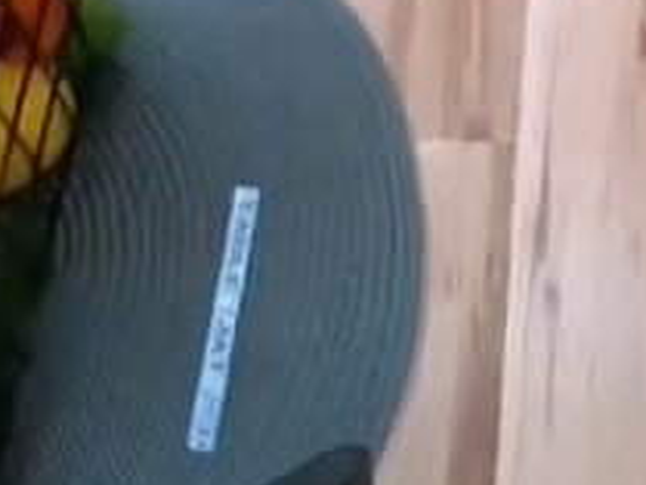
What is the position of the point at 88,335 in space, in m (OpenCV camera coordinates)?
(-0.082, 0.034, 0.384)

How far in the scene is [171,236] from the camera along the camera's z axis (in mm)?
391

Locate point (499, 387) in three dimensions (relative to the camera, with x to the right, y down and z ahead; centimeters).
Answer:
(6.2, 5.1, 34.5)

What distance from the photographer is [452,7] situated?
1.319 ft

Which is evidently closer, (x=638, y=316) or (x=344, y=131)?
(x=638, y=316)

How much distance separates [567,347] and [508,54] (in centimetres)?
12.0

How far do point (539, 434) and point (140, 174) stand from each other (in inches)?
7.07

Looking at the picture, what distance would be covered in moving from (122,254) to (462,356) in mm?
132

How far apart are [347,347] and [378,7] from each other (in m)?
0.140

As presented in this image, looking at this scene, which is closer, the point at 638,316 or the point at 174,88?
the point at 638,316

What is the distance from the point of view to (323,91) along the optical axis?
39.9 centimetres

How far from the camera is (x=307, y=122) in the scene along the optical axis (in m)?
0.396

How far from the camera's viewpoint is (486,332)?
35.3 centimetres

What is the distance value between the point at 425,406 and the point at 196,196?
11.9 centimetres

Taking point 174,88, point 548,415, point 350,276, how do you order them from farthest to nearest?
1. point 174,88
2. point 350,276
3. point 548,415

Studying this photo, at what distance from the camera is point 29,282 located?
0.390 metres

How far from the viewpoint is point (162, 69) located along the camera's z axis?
41.7 centimetres

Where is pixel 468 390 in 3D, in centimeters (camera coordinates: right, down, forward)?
(5.1, 5.2, 34.7)

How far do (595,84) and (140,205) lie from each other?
0.581 ft

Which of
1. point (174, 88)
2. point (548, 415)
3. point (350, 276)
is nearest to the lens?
point (548, 415)

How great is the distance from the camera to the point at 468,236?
1.204 feet

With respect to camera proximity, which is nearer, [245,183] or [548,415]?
[548,415]

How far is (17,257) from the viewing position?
1.250 feet
